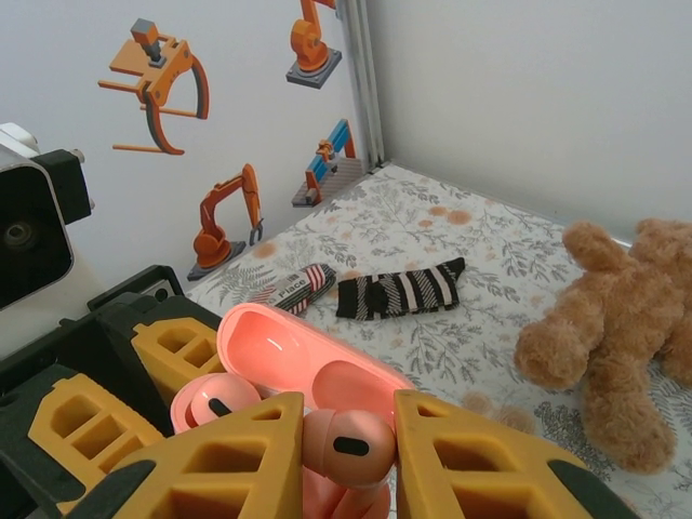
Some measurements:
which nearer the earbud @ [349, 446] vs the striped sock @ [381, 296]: the earbud
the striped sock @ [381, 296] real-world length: 16.2 cm
